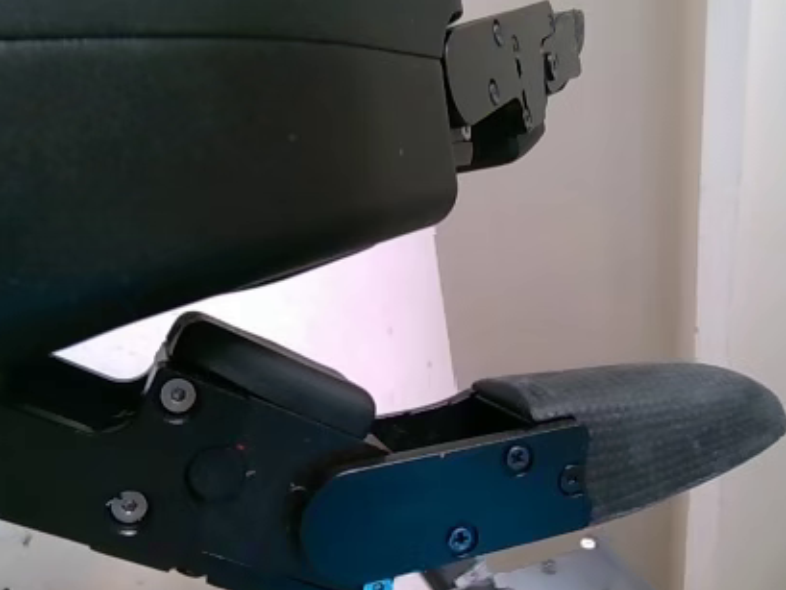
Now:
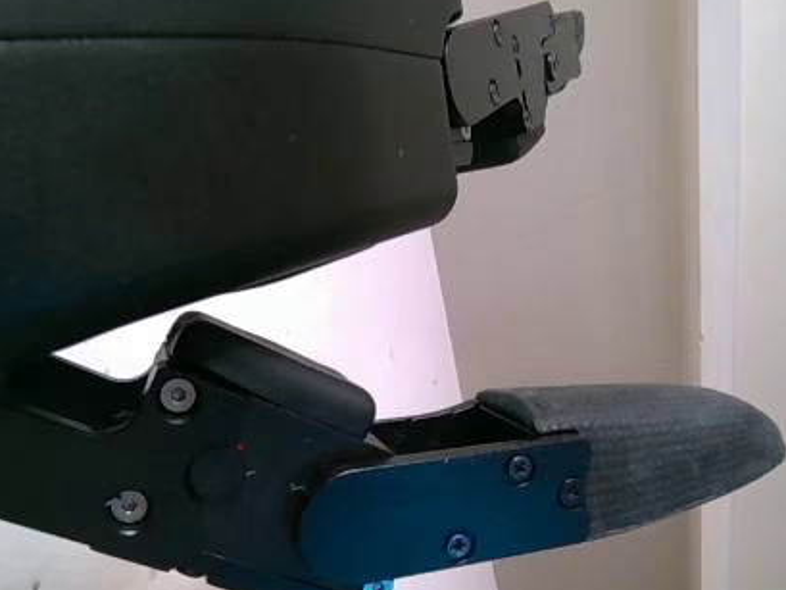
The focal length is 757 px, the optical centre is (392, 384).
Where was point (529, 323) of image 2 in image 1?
[523, 310]
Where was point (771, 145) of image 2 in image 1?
[774, 139]
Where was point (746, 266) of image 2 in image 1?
[743, 260]
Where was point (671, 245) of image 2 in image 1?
[670, 236]
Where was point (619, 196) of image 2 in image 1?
[620, 185]
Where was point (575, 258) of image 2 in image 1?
[573, 246]
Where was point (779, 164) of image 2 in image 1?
[781, 159]
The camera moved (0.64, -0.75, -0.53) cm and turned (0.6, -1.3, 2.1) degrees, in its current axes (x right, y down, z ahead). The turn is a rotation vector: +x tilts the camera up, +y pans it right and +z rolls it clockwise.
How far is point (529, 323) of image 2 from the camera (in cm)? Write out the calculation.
In image 1: (523, 310)
Lens distortion: small
With the camera's turn undone = (523, 310) rotated by (-0.6, 1.3, -2.1) degrees = (538, 313)
Disparity in y = 313 - 323 = -10 px
Pixels from centre = 313 - 384 = -71 px
Depth = (focal length * move down - pixels from centre * move ahead) / disparity = (757 * (-0.75) - (-71) * (-0.53)) / (-10) = (-567.75 - 37.63) / (-10) = -605.38 / (-10) = 60.5 cm
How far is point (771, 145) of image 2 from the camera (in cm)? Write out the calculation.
In image 1: (774, 139)
Lens distortion: small
With the camera's turn undone = (774, 139) rotated by (-0.6, 1.3, -2.1) degrees = (785, 131)
Disparity in x = 785 - 771 = 14 px
Pixels from centre = 785 - 392 = 393 px
Depth = (focal length * move right - pixels from centre * move ahead) / disparity = (757 * 0.64 - 393 * (-0.53)) / 14 = (484.48 - (-208.29)) / 14 = 692.77 / 14 = 49.5 cm
